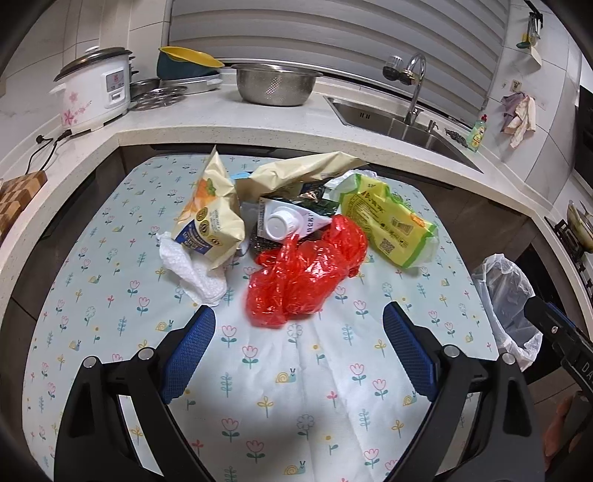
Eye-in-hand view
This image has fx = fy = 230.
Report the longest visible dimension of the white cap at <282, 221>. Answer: ~3.7 centimetres
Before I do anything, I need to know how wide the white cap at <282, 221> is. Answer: ~2.6 centimetres
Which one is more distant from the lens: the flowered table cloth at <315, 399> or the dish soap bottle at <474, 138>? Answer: the dish soap bottle
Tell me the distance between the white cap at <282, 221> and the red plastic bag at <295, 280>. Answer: ~5.8 centimetres
